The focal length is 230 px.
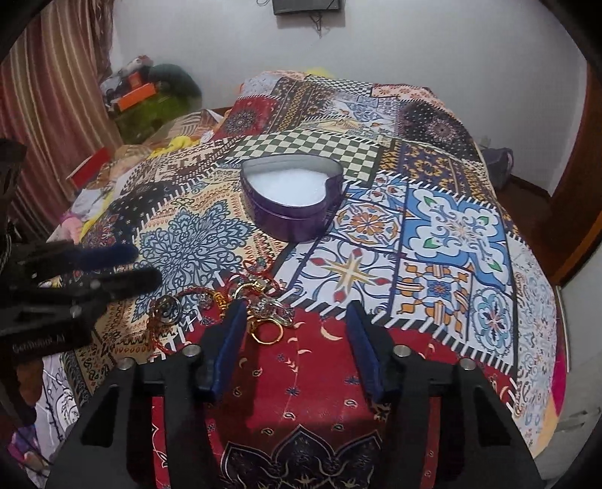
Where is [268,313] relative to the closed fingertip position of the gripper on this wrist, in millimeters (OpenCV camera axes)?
(-17, 4, 12)

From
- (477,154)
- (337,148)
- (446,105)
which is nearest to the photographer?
(337,148)

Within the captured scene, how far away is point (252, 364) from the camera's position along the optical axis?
115 mm

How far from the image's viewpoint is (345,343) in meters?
0.12

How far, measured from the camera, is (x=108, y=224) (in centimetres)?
22.6

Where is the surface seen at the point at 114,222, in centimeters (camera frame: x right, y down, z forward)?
(-22.4, -3.3, 22.8)

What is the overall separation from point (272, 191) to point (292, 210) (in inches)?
1.73

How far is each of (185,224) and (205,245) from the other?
62 millimetres

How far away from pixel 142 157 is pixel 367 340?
1.06 m

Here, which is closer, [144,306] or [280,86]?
[144,306]

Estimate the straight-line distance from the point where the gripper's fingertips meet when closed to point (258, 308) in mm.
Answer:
28

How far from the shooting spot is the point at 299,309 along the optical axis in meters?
0.14

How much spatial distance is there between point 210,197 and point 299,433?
0.23 m

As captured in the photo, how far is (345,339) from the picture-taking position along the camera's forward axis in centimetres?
11.9

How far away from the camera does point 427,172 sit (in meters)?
0.27

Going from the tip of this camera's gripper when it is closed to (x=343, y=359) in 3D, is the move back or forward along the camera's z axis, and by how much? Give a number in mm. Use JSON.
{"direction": "back", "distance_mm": 21}

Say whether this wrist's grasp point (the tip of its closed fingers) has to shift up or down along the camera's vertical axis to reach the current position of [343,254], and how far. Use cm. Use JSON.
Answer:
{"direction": "up", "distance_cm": 3.2}

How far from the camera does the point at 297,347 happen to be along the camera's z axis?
0.12 m

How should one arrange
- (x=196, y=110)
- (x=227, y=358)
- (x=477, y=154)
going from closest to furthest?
(x=227, y=358), (x=477, y=154), (x=196, y=110)

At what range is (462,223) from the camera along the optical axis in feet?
0.67

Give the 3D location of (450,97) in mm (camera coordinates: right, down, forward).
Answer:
(989, -953, 977)

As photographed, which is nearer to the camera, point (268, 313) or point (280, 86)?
point (268, 313)

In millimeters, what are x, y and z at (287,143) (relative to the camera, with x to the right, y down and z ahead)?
(-8, -149, 305)

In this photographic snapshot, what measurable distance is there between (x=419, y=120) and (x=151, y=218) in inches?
27.75

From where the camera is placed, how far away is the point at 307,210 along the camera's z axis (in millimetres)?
169

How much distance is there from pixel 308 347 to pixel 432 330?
7.3 cm

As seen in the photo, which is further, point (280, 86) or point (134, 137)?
point (134, 137)
